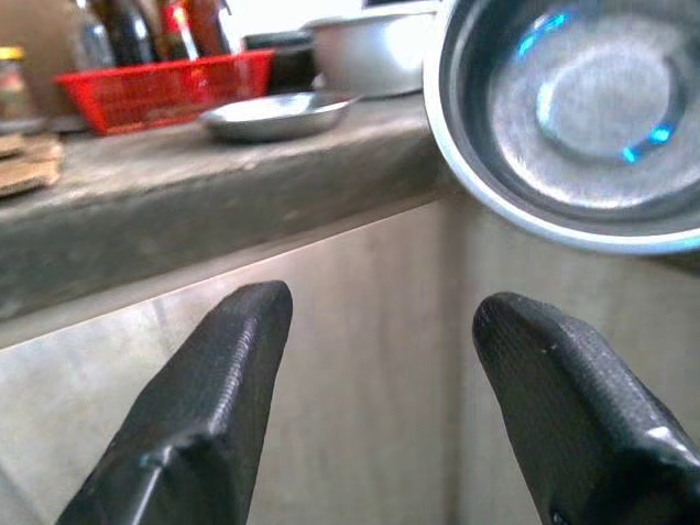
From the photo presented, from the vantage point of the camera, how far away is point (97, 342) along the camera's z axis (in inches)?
15.57

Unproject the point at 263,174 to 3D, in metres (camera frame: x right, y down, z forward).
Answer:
(-0.080, -0.081, 0.411)

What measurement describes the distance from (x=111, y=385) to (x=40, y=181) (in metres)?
0.192

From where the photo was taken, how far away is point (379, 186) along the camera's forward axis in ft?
1.568

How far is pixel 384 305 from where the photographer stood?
1.800 feet

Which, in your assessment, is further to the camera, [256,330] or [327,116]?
[327,116]

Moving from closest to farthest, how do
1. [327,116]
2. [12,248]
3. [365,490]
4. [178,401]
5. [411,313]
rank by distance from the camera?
[178,401], [12,248], [327,116], [411,313], [365,490]

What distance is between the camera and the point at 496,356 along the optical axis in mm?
94

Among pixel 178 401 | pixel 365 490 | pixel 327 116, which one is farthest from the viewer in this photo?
pixel 365 490

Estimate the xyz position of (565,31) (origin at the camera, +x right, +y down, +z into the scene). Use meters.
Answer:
(0.097, -0.105, 0.200)

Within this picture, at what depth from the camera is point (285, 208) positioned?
435 mm

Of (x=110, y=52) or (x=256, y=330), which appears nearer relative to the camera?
(x=256, y=330)

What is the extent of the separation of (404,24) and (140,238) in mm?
489

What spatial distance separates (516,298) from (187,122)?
0.683 m

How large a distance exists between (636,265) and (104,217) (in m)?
0.439

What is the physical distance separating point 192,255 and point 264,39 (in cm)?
67.5

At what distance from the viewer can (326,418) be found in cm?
57.6

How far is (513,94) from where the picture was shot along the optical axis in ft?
0.703

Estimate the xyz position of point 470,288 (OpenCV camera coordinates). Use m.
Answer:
(0.159, 0.035, 0.588)

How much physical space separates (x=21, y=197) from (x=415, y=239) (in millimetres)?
386

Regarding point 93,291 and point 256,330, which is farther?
point 93,291

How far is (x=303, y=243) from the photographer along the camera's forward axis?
461 mm

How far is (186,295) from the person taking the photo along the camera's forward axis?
0.418 metres
